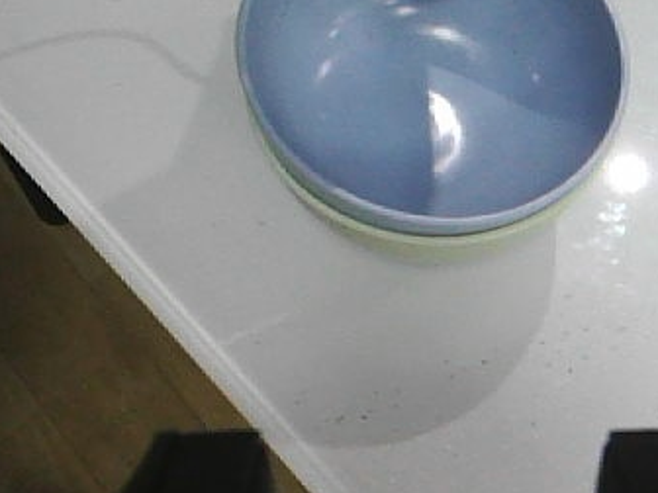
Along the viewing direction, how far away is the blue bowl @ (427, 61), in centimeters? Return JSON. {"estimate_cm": 38.6}
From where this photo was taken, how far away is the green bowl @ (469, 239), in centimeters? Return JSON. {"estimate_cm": 31.6}
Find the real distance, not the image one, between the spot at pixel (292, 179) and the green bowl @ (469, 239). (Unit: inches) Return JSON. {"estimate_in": 2.5}
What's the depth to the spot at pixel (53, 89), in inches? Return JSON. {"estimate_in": 16.4}
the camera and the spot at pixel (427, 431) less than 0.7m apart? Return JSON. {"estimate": true}
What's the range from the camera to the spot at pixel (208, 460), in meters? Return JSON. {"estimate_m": 0.103}
